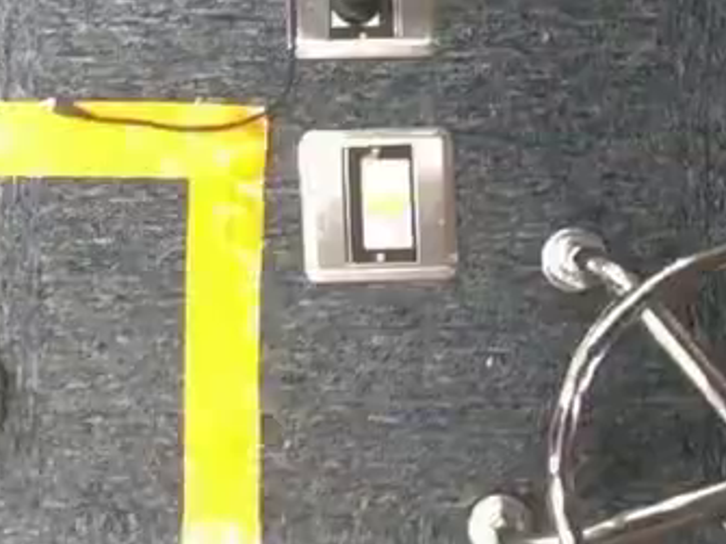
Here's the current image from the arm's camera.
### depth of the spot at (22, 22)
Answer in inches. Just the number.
26.7

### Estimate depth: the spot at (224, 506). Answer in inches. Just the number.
28.3

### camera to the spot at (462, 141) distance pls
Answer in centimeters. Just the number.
72.5

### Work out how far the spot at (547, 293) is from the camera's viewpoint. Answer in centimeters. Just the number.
73.8

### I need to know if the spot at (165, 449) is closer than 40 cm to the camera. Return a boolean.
false

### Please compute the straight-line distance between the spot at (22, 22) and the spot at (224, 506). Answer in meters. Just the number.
0.400

